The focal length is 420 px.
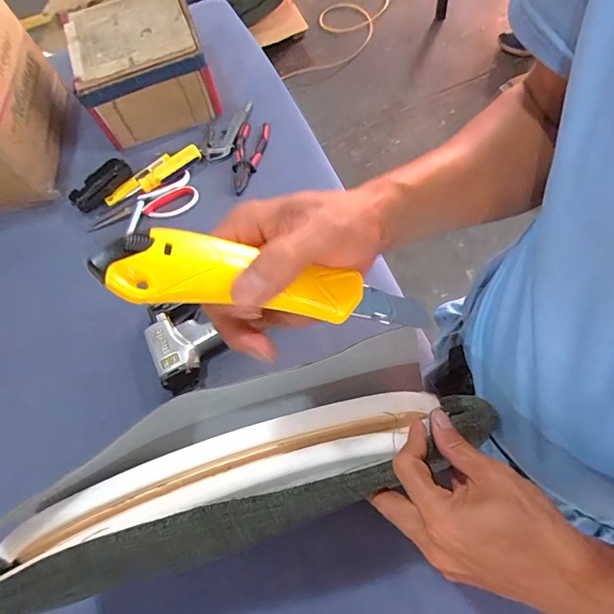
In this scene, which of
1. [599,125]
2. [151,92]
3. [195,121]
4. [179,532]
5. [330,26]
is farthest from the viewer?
[330,26]

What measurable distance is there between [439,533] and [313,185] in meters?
0.596

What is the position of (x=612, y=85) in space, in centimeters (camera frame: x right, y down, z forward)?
(14.2, -10.3, 19.8)

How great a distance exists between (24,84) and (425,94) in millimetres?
1561

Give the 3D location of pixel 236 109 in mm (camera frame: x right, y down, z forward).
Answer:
(-129, -359, 770)

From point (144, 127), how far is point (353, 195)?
64.9 centimetres

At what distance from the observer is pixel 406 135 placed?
1.742 metres

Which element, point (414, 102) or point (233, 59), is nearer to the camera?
point (233, 59)

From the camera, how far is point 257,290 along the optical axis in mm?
198

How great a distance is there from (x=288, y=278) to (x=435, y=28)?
221.3 centimetres

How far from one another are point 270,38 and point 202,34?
1188mm

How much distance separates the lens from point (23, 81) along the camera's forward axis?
0.713 m

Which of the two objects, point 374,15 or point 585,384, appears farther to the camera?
point 374,15

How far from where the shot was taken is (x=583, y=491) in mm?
316

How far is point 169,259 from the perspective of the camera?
0.641 ft

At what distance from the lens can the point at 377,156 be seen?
1.725 metres

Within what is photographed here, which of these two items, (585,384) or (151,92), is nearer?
(585,384)

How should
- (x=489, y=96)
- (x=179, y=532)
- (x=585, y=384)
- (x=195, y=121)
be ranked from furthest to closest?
(x=489, y=96) > (x=195, y=121) > (x=179, y=532) > (x=585, y=384)

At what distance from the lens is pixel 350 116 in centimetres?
178.6

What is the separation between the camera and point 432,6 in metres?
2.007

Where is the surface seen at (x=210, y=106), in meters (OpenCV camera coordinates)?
(-0.177, -0.366, 0.774)

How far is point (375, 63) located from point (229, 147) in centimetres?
145.6

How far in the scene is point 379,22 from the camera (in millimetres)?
2005
